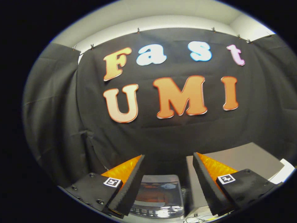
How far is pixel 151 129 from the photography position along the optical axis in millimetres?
748

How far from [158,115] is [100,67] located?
76.6 cm

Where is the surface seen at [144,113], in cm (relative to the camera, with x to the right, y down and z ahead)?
(-2.9, 1.4, 74.1)

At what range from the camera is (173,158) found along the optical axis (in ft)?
2.428

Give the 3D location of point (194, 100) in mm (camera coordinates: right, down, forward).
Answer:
(321, -91, 648)

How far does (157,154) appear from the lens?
2.516 ft

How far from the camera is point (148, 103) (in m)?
0.724

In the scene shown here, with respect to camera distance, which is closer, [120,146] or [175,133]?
[175,133]

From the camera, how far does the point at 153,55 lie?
0.671m

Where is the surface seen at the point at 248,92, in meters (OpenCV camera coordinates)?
(0.863, -0.212, 0.521)

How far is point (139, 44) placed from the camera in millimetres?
683

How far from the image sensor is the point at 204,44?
563mm

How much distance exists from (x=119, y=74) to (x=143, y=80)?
0.226m

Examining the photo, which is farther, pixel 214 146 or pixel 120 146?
pixel 120 146

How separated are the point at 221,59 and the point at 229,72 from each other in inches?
5.89

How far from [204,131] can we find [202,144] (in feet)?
0.413

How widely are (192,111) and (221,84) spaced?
34.4 centimetres

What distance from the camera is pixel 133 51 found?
702 mm

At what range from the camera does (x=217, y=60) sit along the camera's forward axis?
0.560m

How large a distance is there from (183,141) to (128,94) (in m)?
0.592

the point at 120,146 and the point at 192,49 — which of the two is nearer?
the point at 192,49
